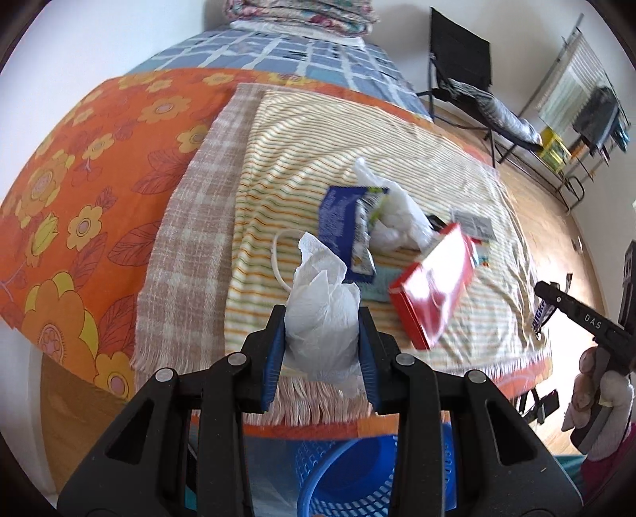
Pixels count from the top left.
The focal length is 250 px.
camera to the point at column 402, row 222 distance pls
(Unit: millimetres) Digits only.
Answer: 226
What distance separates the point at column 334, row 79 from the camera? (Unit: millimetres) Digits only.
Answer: 576
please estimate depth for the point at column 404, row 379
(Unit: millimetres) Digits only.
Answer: 68
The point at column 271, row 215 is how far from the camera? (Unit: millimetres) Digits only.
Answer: 253
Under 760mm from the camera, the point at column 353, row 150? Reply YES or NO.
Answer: YES
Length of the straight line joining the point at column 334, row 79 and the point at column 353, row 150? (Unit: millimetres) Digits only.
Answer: 413
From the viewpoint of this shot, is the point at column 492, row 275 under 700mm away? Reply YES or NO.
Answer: YES
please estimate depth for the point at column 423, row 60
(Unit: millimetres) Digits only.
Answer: 1251
